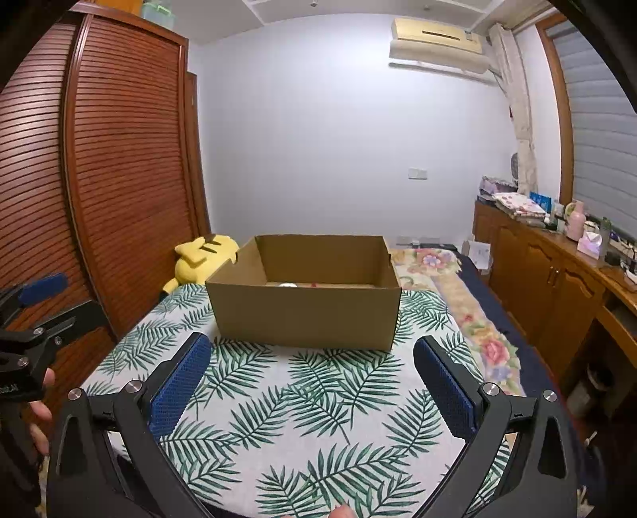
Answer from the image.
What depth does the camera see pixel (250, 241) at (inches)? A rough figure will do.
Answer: 22 in
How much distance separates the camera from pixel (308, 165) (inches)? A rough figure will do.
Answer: 77 in
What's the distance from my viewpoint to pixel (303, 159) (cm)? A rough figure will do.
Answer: 194 cm
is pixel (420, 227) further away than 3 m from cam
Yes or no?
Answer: No
